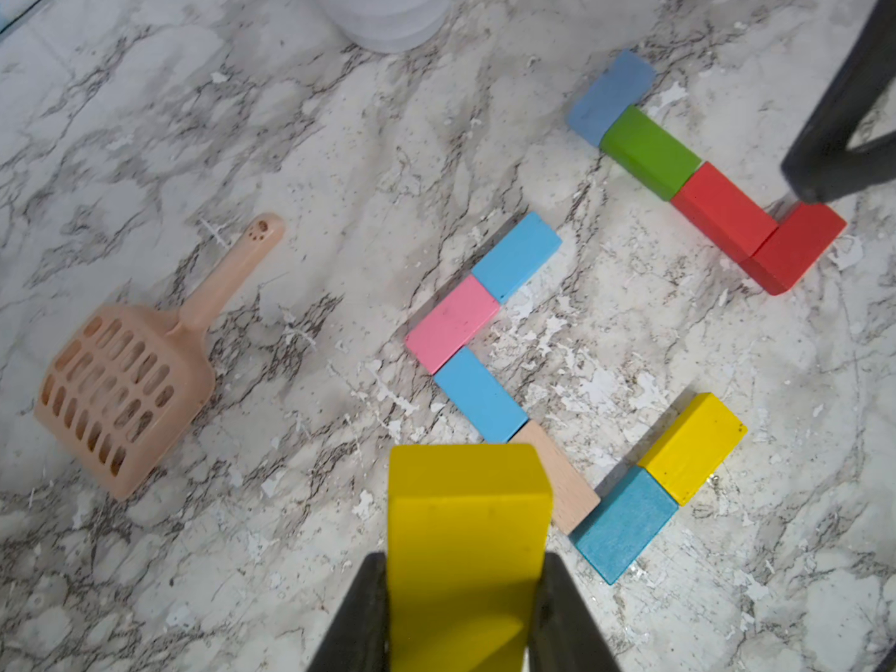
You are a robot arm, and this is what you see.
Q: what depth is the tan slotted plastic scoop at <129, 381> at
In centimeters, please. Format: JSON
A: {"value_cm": 26.1}
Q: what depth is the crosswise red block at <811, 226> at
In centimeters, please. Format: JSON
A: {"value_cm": 27.6}
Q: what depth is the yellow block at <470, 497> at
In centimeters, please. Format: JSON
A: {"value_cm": 7.3}
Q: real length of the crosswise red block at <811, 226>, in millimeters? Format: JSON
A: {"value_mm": 64}
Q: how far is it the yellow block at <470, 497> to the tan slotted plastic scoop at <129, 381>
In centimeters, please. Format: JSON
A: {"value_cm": 27.7}
